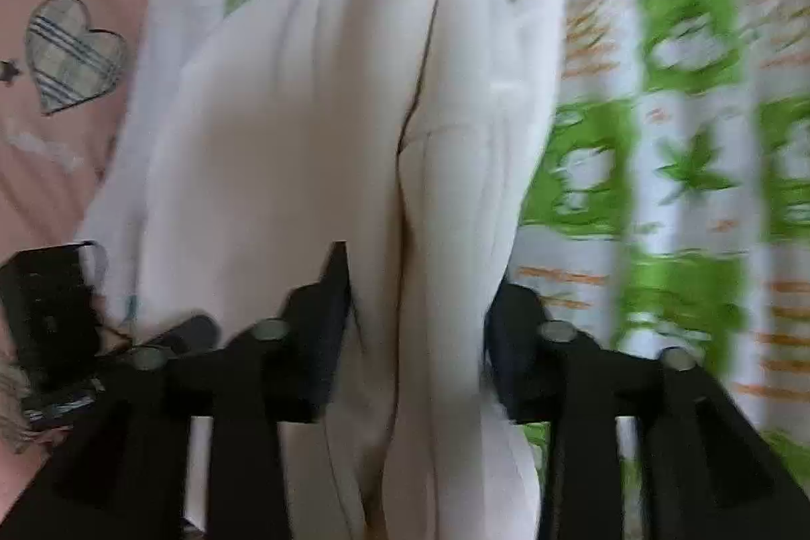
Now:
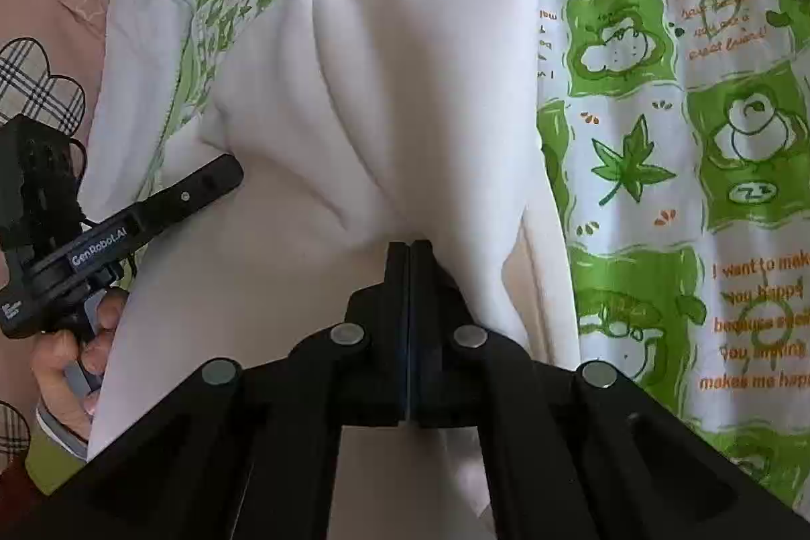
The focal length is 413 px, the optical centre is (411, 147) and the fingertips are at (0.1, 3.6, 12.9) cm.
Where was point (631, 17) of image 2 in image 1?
[706, 14]
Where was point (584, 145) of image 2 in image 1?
[650, 143]
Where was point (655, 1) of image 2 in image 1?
[730, 1]
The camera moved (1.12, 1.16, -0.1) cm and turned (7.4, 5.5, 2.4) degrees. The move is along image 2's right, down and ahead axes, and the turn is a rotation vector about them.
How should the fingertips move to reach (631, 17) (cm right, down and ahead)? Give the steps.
Same point in image 1: (706, 14)
Lens distortion: too large to triangulate
Depth by eye ≈ 12.7 cm
Right of the camera ≈ 7.8 cm
Down from the camera ≈ -4.6 cm
Offset = (right, down, depth) - fingertips = (7.8, -4.6, 12.7) - (0.1, 3.6, 12.9) = (7.7, -8.2, -0.2) cm
Between the fingers? no
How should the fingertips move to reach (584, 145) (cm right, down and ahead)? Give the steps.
Same point in image 1: (650, 143)
Lens distortion: large, but it mostly cancels out here
Corrected for the turn = (650, 143) rotated by (-7.4, -5.5, -2.4) degrees = (602, 187)
Shift in y = 187 - 145 = 42 px
Pixels from centre = 187 - 147 = 40 px
Depth = (focal length × move down - pixels from centre × move ahead) / shift = (413 × 1.16 - 40 × (-0.1)) / 42 = (479.08 - (-4)) / 42 = 483.08 / 42 = 11.5 cm
Right of the camera ≈ 5.1 cm
Down from the camera ≈ -0.1 cm
Offset = (right, down, depth) - fingertips = (5.1, -0.1, 11.5) - (0.1, 3.6, 12.9) = (5.0, -3.7, -1.4) cm
Between the fingers? no
